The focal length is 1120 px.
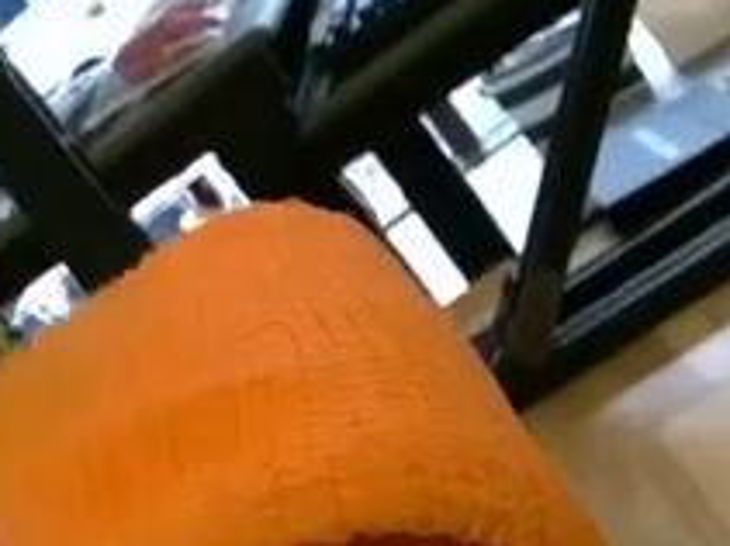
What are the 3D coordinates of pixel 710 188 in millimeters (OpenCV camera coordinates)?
(177, -42, 626)

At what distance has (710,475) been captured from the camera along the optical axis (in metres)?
0.475

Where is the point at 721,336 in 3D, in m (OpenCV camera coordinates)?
(0.163, 0.032, 0.552)

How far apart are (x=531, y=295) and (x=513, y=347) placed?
0.029 m

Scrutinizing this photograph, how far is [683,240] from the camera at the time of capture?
0.624 meters

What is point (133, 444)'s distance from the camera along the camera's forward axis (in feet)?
0.362

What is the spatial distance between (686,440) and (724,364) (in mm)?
48

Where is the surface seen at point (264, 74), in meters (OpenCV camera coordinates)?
(-0.085, -0.159, 0.921)

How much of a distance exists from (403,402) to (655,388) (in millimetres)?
466

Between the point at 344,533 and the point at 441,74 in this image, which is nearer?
the point at 344,533

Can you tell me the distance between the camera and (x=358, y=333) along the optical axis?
11.6 cm

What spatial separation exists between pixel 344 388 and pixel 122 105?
2.910 feet

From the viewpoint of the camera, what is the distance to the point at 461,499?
9.2 centimetres

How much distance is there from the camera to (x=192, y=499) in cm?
9.6

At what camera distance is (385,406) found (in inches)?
3.98

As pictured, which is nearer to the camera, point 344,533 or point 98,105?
point 344,533

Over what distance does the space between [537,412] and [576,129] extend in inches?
5.65

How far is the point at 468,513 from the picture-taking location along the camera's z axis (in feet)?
0.302

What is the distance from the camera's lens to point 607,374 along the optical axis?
0.580 meters
